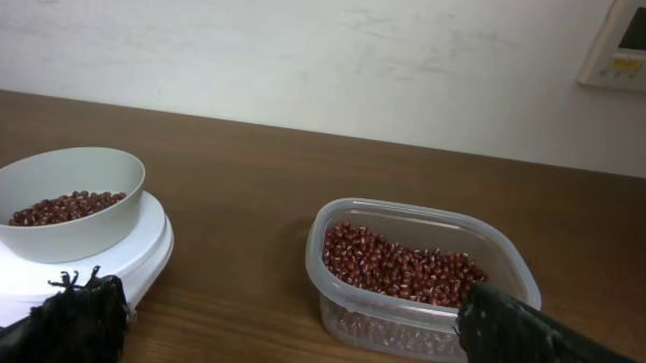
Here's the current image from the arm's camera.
How far forward until the jaws are level with the scale seen at column 3, row 280? Report lengths in millimeters.
Answer:
124 mm.
how far sideways is the bowl seen at column 94, row 169 from the tool tip
Report lengths in millimeters.
Answer:
Left by 198 mm.
The scale seen at column 3, row 280, left of the hand or right of it?
Answer:
Left.
